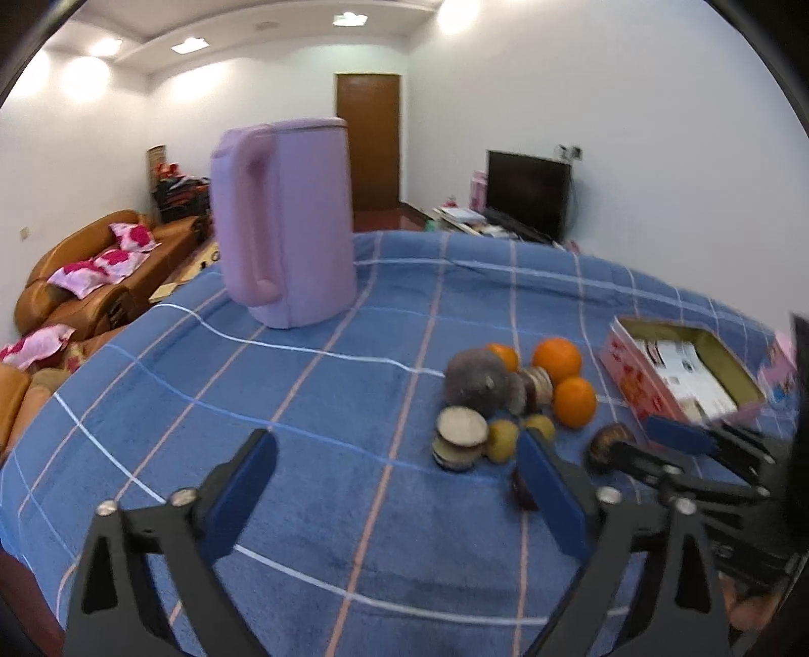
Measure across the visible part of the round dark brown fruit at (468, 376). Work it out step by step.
Physical size: about 4.8 cm
Endpoints: (446, 369), (510, 391)
Size in the image = sqrt((510 - 446)^2 + (391 - 369)^2) = 68 px
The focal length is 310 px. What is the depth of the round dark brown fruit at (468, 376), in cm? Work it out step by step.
Depth = focal length * physical size / size in the image = 310 * 4.8 / 68 = 21.9 cm
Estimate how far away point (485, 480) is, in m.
0.179
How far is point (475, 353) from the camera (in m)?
0.215
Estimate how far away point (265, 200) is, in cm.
24.0
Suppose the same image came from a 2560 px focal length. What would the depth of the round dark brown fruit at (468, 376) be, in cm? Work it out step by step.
Depth = focal length * physical size / size in the image = 2560 * 4.8 / 68 = 180.7 cm
